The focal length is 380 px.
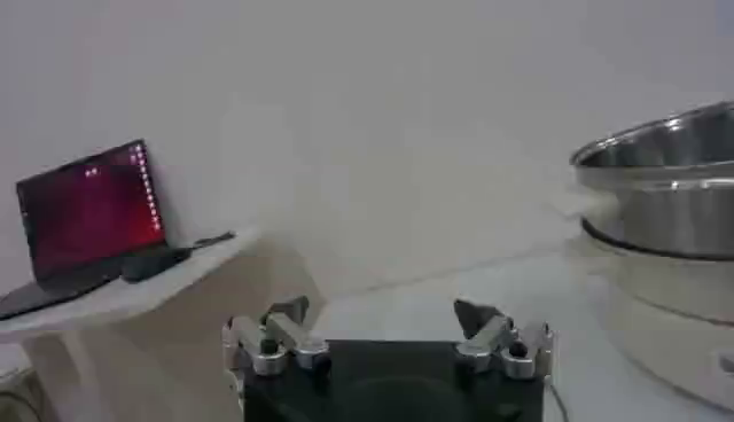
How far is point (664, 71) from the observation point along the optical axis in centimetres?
61.2

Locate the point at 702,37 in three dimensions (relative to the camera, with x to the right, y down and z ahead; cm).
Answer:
(52.8, -27.2, 59.0)

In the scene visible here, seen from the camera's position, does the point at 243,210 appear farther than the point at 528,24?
Yes

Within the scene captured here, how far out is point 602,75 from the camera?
2.075ft

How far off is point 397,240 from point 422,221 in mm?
65

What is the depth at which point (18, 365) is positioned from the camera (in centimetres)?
101.9

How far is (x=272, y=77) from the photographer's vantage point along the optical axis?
0.74 metres

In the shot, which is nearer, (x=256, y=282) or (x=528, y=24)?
(x=528, y=24)

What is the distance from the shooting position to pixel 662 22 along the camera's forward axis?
0.60m

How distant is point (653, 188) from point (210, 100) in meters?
0.75

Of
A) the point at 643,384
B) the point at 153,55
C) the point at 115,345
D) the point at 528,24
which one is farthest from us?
the point at 115,345

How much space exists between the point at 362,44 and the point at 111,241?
27.13 inches

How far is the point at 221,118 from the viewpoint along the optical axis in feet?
2.56

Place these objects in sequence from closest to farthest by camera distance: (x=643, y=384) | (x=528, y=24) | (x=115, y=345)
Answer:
(x=643, y=384) → (x=528, y=24) → (x=115, y=345)

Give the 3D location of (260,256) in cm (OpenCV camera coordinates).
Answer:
(-23.1, 10.0, 84.6)

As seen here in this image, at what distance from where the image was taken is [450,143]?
71.1 centimetres

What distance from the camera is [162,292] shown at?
1.605 feet

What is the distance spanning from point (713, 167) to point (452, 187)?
48.0 cm

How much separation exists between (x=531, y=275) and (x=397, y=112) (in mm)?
379

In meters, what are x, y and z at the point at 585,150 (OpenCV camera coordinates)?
(0.262, -0.072, 0.445)

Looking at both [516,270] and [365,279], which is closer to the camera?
[516,270]

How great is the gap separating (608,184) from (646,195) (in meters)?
0.03

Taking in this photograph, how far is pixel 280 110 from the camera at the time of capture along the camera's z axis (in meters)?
0.75
